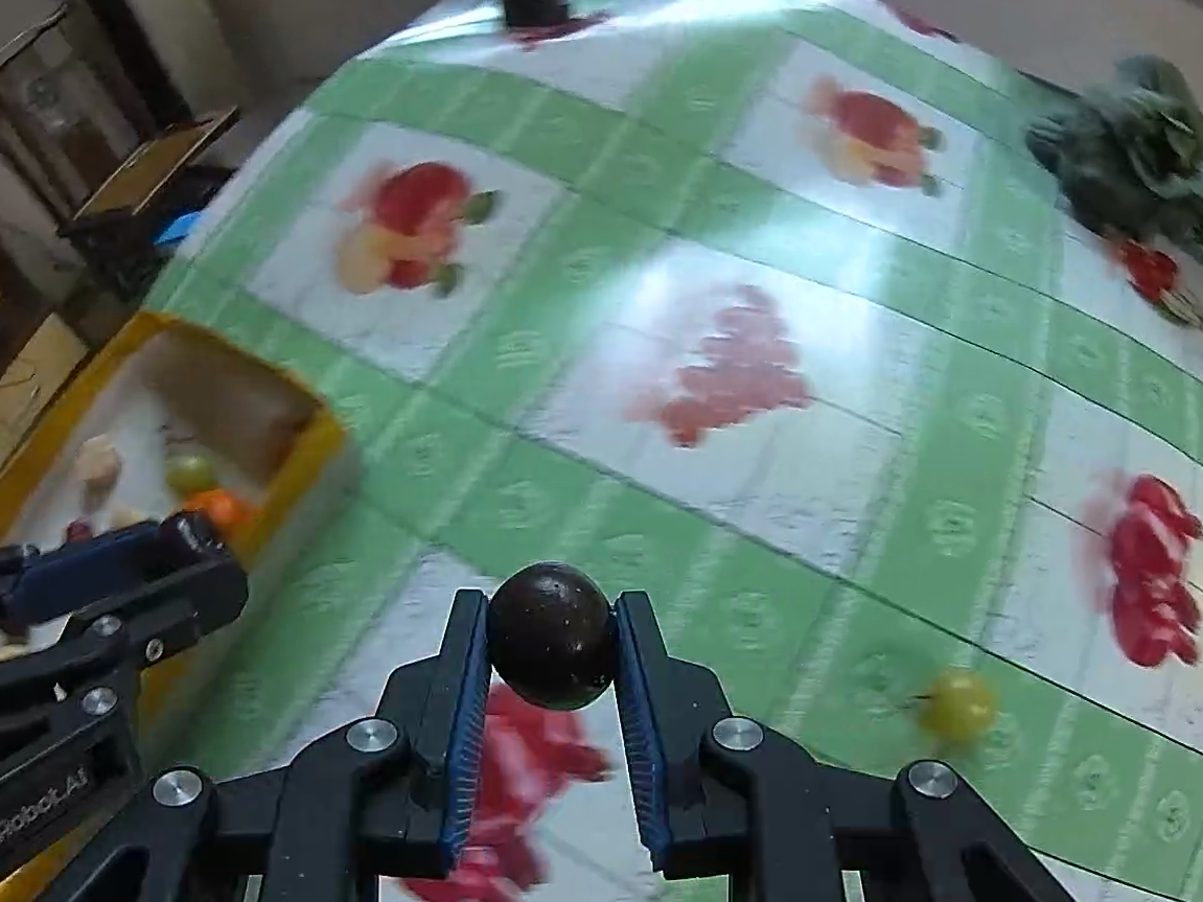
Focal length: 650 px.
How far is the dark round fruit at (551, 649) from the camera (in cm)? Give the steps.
Actual size ≈ 2.7 cm
Edge pixels: (551, 561), (551, 709)
Apparent size = 709 - 561 = 148 px
Distance = focal length · actual size / apparent size = 650 · 2.7 / 148 = 11.9 cm
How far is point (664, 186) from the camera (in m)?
0.321
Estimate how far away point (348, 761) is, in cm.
7.2
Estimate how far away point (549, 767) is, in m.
0.196
